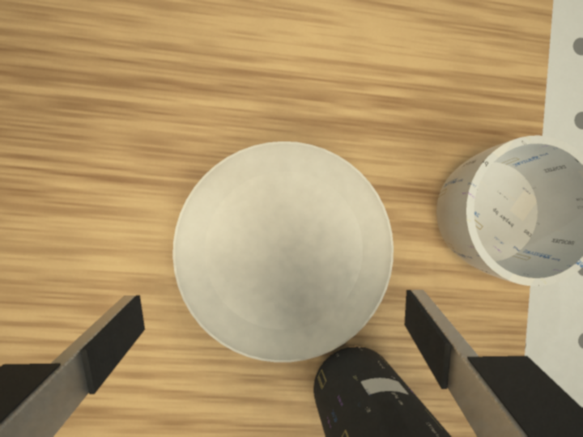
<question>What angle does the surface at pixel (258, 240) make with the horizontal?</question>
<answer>0 deg</answer>
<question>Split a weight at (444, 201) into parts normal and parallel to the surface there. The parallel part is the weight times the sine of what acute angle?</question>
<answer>81 deg</answer>
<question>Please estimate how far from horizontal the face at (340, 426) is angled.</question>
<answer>90 deg</answer>
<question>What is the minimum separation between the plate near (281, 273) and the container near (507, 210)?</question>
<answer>3.3 cm</answer>
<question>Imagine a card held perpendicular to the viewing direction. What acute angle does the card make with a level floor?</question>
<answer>5 deg</answer>
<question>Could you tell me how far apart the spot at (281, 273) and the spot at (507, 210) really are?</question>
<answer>15.7 cm</answer>
